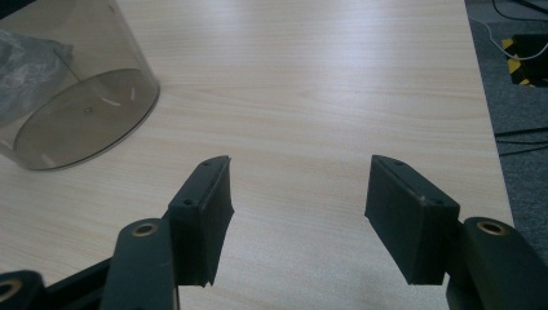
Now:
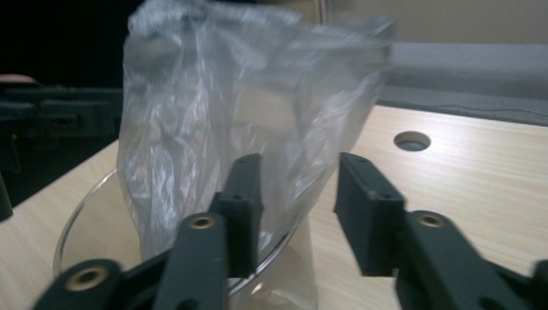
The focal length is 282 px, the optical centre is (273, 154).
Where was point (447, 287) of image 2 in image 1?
on the gripper
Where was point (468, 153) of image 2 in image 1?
out of view
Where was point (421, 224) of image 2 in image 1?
on the gripper
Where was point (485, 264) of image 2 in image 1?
on the gripper
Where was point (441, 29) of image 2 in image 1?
out of view
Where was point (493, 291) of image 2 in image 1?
on the gripper
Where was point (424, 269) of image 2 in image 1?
on the gripper
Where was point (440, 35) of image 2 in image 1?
out of view
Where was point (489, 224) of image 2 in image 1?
[319, 12]
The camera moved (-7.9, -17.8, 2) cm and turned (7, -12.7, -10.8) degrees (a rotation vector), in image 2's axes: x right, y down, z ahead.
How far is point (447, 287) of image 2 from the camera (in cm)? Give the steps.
Match in image 1: it moves with the camera, so can't triangulate
Depth by eye ≈ 5.0 cm
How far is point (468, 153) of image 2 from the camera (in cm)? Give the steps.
Match in image 1: out of view, so can't triangulate
Depth by eye ≈ 37.6 cm
